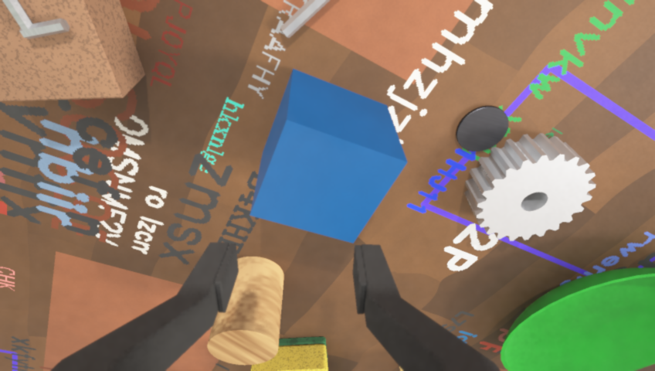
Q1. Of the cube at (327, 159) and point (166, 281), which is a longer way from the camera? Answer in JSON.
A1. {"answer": "point (166, 281)"}

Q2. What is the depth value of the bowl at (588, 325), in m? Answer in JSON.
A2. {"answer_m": 0.294}

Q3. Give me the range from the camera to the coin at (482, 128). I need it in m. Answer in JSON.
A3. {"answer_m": 0.177}

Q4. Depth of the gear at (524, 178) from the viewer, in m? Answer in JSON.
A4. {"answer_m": 0.176}

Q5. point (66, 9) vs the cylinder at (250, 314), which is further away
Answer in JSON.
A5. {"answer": "cylinder at (250, 314)"}

